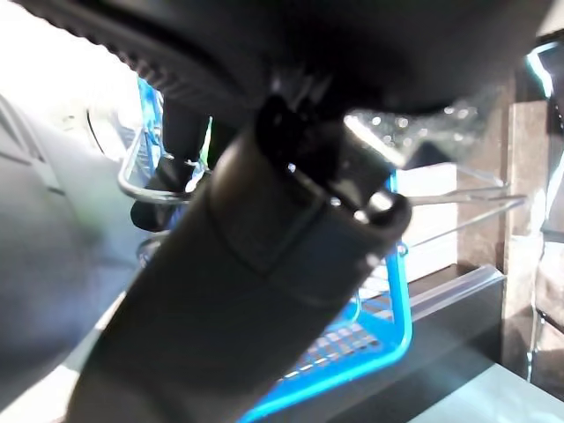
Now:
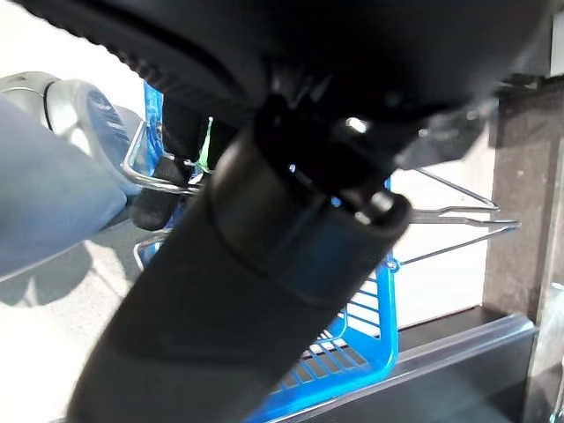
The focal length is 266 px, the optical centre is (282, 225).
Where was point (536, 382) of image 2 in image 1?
[510, 324]
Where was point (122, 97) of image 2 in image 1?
[116, 106]
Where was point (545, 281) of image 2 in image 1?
[508, 234]
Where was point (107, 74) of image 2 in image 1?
[99, 86]
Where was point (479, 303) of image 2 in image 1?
[455, 262]
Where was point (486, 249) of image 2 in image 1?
[456, 215]
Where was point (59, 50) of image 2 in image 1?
[52, 68]
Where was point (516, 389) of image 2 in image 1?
[493, 330]
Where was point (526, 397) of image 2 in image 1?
[503, 338]
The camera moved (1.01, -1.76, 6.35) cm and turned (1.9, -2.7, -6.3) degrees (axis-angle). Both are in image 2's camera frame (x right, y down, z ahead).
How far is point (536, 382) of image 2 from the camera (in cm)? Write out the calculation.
Same point in image 1: (510, 324)
Lens distortion: too large to triangulate
Estimated depth ≈ 69.2 cm
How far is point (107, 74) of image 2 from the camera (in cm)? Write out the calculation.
Same point in image 1: (99, 86)
Lens distortion: small
Corrected for the turn = (99, 86) rotated by (-1.9, 2.7, 6.3) degrees = (135, 83)
Disparity in x = 135 − 107 = 28 px
Pixels from centre = 135 − 282 = -147 px
Depth = (focal length × move right − pixels from centre × move ahead) ÷ disparity = (266 × 1.01 − (-147) × 6.35) ÷ 28 = (268.66 − (-933.45)) ÷ 28 = 1202.11 ÷ 28 = 42.9 cm
